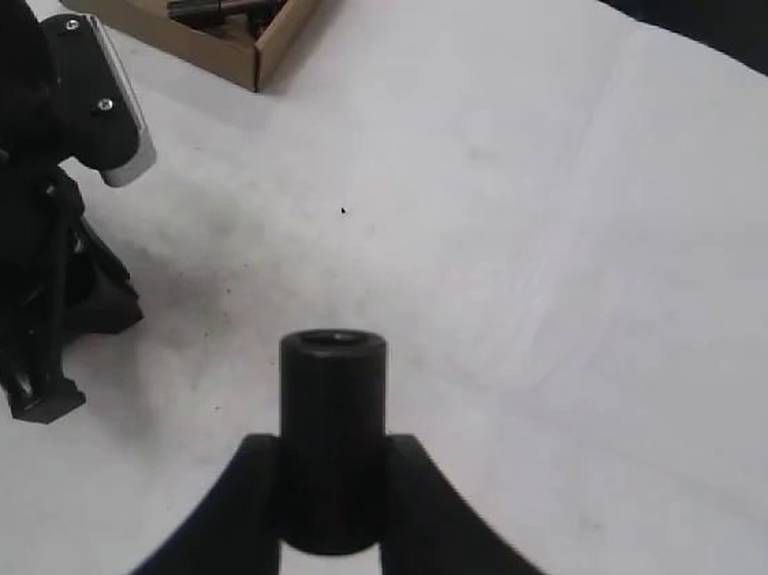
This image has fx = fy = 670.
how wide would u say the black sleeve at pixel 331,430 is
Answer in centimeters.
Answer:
1.7 centimeters
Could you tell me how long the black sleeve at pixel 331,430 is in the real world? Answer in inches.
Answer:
1.4 inches
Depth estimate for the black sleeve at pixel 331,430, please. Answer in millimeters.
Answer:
105 millimeters
